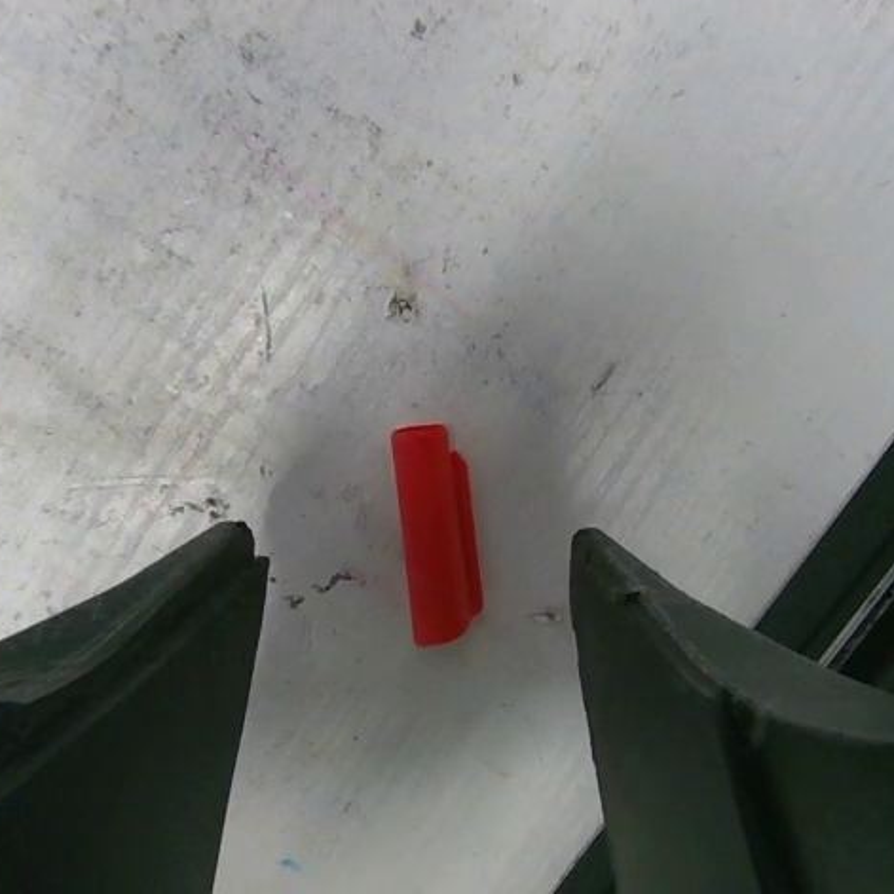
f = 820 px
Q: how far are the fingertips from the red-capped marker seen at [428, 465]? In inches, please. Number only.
0.7
